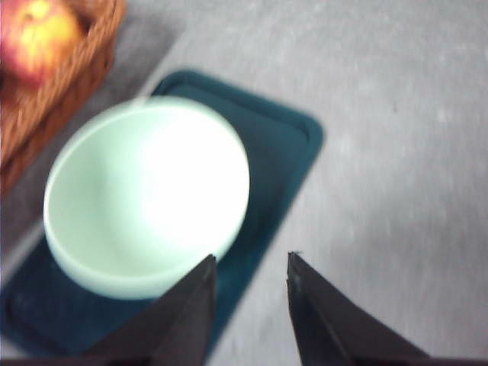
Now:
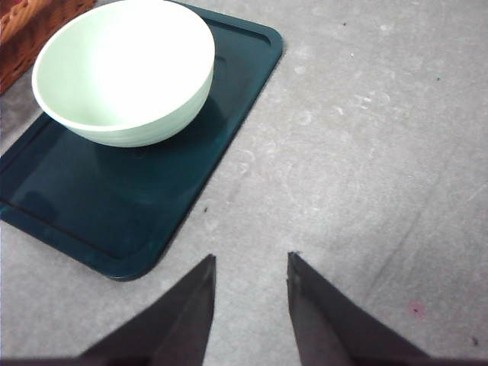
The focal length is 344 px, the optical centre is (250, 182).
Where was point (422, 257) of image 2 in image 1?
out of view
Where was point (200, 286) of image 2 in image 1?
on the gripper
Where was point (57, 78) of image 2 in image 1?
[70, 204]
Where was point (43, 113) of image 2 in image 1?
hidden
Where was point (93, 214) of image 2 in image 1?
hidden
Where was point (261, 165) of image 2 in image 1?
hidden
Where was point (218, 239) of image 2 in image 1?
out of view
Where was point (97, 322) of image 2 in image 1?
out of view
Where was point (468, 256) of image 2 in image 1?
out of view
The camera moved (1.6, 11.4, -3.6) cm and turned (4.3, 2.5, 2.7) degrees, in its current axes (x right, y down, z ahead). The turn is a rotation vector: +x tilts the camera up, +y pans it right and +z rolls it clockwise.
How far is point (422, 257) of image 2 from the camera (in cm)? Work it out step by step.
Match in image 1: out of view, so can't triangulate
Depth: about 23.9 cm
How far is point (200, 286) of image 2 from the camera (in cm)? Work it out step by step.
Match in image 1: it moves with the camera, so can't triangulate
Depth: about 9.8 cm
